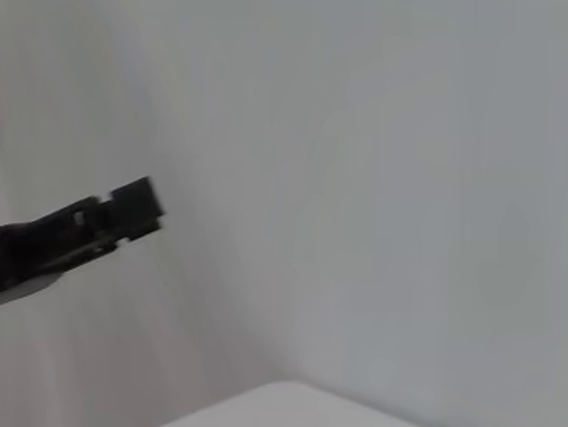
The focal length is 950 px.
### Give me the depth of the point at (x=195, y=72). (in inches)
32.5 in, roughly.

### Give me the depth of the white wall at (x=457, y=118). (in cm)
Looks like 61.7 cm.

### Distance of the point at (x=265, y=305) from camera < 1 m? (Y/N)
Y

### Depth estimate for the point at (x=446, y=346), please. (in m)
About 0.677 m from the camera.

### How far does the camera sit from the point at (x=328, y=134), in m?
Somewhere near 0.715 m.

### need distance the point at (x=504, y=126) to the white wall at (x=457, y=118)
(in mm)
About 36 mm apart.

